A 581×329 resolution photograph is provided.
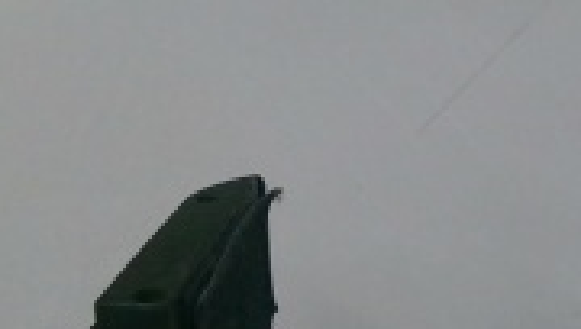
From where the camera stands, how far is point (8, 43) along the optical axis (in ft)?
1.07

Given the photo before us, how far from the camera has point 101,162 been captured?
0.829 feet

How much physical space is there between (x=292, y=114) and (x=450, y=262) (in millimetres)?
89

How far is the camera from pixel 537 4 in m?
0.27

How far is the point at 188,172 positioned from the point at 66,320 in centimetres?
6.1

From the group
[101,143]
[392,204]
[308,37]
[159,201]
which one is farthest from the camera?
[308,37]

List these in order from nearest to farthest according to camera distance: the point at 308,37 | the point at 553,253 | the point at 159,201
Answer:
1. the point at 553,253
2. the point at 159,201
3. the point at 308,37

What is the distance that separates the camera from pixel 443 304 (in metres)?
0.18

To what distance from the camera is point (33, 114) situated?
283 millimetres

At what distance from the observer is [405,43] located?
272 millimetres

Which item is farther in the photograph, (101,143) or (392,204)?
(101,143)

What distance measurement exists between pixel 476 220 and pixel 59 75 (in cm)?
18.4

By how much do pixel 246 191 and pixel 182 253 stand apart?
0.02 m

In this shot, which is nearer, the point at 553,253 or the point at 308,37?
the point at 553,253

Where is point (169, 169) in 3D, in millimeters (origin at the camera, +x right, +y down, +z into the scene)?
(-38, 2, 243)

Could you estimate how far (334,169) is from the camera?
0.740ft

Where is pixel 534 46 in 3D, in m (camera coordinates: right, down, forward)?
(0.091, -0.044, 0.253)

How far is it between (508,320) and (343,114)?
102 mm

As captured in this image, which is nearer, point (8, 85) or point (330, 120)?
point (330, 120)

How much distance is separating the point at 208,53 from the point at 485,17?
0.366 ft

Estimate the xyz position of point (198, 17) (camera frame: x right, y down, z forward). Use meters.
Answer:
(-0.037, -0.062, 0.315)

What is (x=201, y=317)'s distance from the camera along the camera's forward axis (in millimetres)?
76

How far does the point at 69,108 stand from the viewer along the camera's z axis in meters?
0.28
